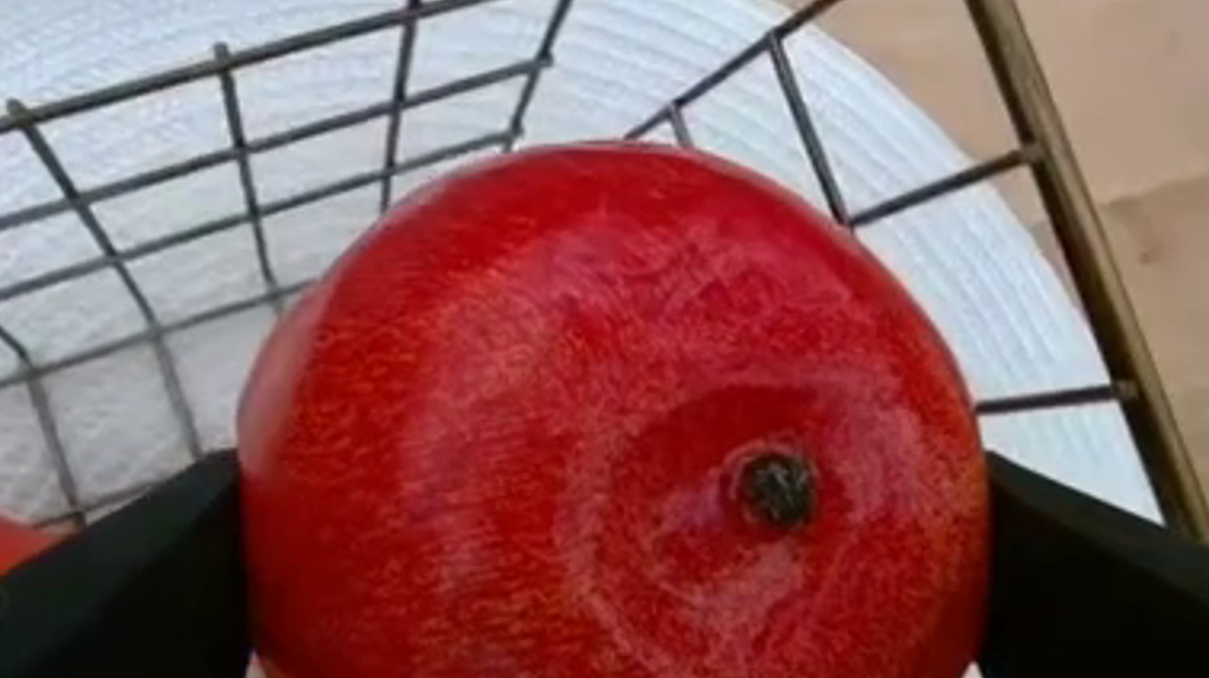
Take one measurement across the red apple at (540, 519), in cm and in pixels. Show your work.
Actual span ≈ 6.3 cm
Edge pixels: (244, 519), (986, 519)
Span in the image = 986 - 244 = 742 px
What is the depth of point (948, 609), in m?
0.085
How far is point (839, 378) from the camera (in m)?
0.083
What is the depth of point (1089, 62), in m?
0.267
